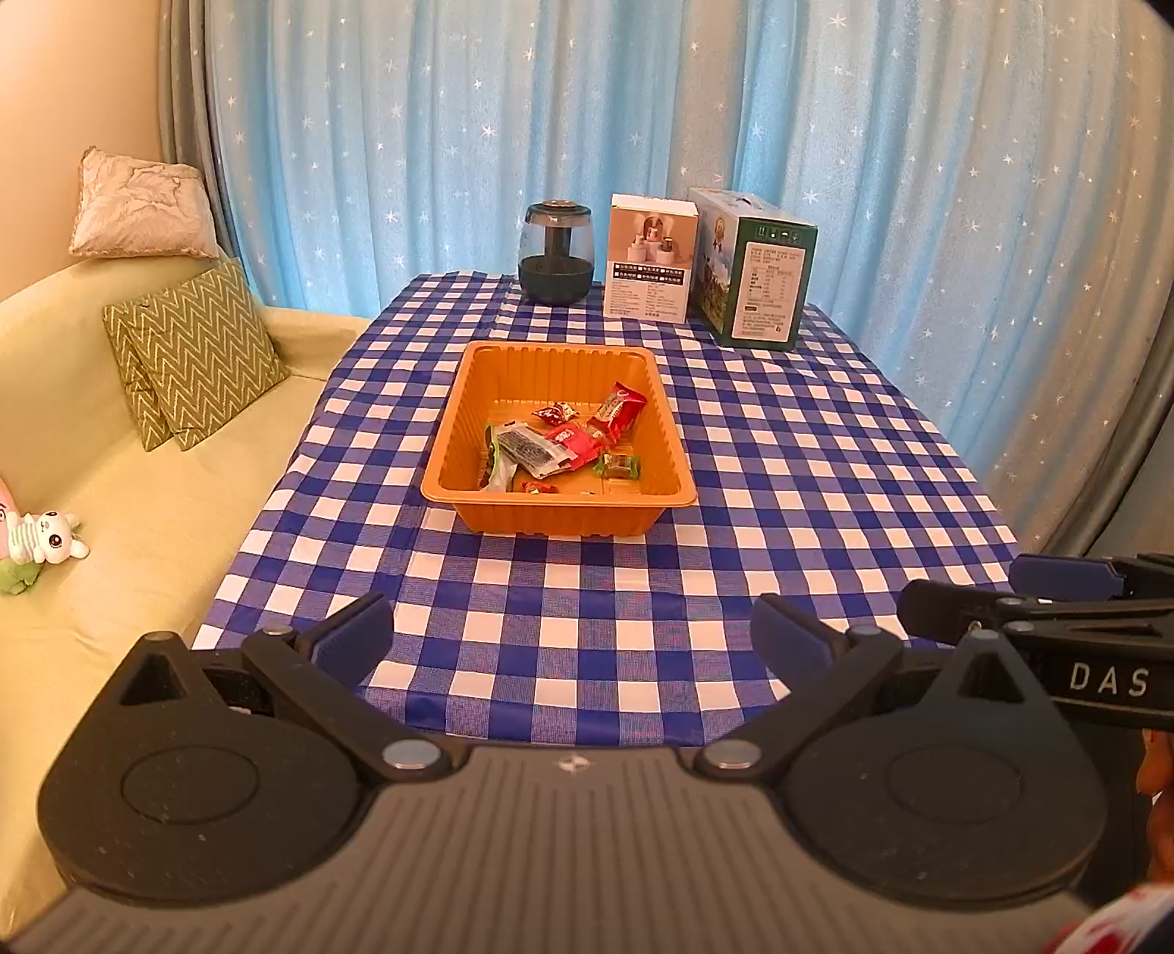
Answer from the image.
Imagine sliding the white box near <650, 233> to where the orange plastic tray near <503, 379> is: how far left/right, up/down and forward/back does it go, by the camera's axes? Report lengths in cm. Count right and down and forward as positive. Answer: -19.7, +25.0, -14.6
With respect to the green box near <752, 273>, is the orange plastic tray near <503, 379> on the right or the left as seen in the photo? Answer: left
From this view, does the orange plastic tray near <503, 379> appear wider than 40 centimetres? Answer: no
